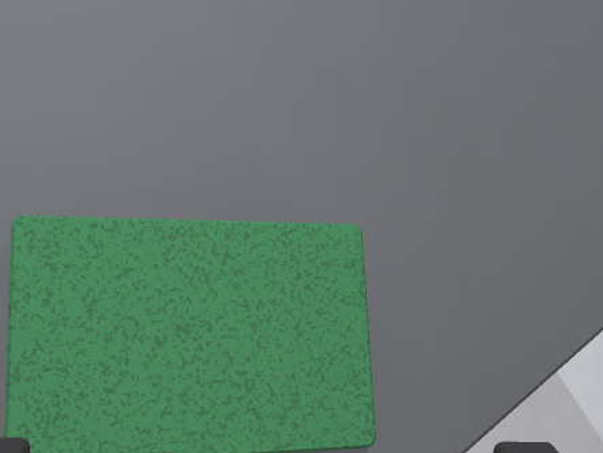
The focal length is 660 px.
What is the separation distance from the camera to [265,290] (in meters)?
0.19

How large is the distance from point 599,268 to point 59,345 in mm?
203

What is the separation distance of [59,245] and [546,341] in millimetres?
176

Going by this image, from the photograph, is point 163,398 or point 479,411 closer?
point 163,398

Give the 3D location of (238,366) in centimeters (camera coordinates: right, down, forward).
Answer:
(-1.7, 3.9, 18.0)

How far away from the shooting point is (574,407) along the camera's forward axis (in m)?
0.97

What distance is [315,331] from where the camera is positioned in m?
0.19

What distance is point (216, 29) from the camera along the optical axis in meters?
0.23

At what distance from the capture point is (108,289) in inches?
6.83

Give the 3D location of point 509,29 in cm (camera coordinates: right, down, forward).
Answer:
(8.3, -7.9, 27.6)

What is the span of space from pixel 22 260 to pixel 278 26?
12.7 centimetres

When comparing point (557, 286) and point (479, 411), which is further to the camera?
point (557, 286)

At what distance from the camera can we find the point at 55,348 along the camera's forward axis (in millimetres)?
166

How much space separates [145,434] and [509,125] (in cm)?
18.1

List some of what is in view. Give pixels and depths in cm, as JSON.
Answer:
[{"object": "sponge", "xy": [185, 340], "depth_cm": 17.7}]

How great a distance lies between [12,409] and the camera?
15.9 centimetres

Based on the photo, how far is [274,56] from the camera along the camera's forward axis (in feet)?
0.78
